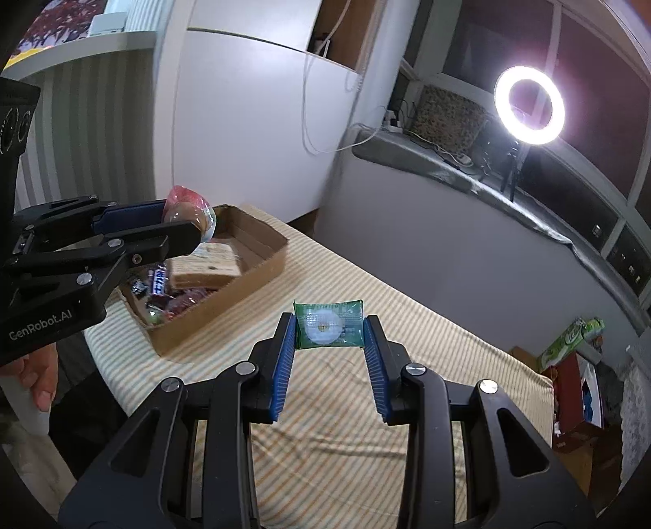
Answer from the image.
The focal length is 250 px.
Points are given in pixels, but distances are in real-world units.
The straight-line distance between the spot at pixel column 200, row 299 and the spot at pixel column 216, row 109 is 33.0 cm.
As for the spot at pixel column 326, row 428 and the spot at pixel column 475, row 394, the farther away is the spot at pixel column 326, row 428.
Of the two, the spot at pixel column 428, row 97 and the spot at pixel column 216, row 109, the farther is the spot at pixel column 428, row 97.
